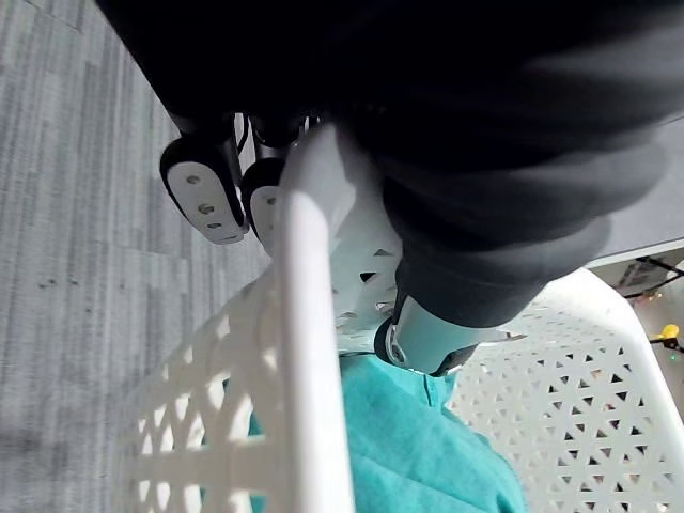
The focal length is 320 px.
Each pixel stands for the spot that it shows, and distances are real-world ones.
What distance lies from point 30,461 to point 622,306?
711 millimetres

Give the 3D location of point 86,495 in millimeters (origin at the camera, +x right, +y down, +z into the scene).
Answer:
(-403, 352, 488)

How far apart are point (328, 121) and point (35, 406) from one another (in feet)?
2.155

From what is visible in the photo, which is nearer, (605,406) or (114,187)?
(605,406)

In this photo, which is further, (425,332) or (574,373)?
(574,373)

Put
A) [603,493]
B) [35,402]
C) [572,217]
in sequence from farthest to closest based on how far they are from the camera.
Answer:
[35,402], [603,493], [572,217]

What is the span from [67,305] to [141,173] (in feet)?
1.005

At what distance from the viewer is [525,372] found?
0.208 m

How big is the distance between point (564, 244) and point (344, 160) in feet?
0.152

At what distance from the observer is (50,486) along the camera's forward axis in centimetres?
45.9

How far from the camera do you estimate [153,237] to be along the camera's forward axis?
675 mm

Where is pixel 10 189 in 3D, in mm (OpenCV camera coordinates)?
(-544, -124, 510)

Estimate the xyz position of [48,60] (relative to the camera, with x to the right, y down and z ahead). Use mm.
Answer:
(-571, -393, 601)

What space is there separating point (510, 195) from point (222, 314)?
3.15 inches

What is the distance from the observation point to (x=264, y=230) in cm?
11.1

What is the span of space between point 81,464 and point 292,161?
2.218ft

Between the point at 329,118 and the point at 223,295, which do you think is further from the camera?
the point at 223,295

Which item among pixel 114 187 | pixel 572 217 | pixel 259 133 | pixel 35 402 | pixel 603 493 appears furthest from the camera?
pixel 114 187

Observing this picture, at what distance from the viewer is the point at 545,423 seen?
7.80 inches

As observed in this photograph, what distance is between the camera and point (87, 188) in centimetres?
60.2

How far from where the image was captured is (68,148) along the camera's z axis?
595 millimetres

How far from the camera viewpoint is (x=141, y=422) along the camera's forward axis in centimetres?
12.3

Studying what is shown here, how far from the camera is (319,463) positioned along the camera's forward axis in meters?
0.049
